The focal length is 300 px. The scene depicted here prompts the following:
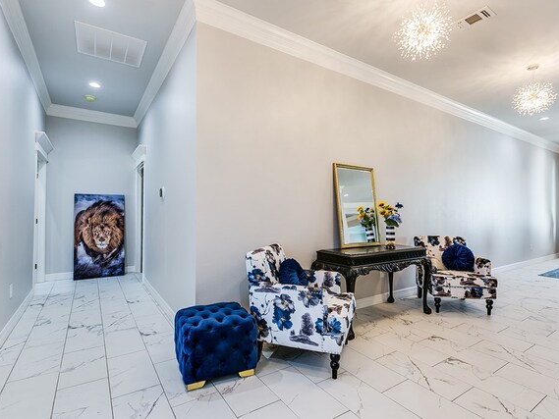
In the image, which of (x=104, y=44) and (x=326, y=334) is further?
(x=104, y=44)

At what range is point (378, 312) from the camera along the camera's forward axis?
3.71 meters

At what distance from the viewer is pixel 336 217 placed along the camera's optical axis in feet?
12.2

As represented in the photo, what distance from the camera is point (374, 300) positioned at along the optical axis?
13.2 ft

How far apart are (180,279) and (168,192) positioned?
1.11m

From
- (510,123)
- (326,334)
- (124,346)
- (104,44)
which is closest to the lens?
(326,334)

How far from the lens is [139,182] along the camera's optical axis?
595cm

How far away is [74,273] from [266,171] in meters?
4.40

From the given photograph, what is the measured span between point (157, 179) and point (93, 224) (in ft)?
7.51

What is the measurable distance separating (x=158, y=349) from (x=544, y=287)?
602 cm

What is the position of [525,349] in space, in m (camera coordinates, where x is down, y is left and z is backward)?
(1.28, -2.25, -2.73)

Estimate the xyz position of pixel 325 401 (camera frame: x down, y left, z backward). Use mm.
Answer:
(1259, -301, -1944)

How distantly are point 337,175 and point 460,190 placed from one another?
2.89m

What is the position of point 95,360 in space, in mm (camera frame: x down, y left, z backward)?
(1257, 1528, -2461)

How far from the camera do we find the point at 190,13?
9.21 ft

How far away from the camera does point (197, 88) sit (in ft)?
9.14

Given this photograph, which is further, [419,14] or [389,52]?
[389,52]

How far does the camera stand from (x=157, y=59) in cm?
375

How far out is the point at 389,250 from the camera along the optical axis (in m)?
3.42

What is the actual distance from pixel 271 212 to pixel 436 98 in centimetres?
360

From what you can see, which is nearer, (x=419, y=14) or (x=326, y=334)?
(x=326, y=334)

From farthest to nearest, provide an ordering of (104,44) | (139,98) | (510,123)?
(510,123) > (139,98) > (104,44)

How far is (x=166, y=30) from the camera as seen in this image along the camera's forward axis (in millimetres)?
3171
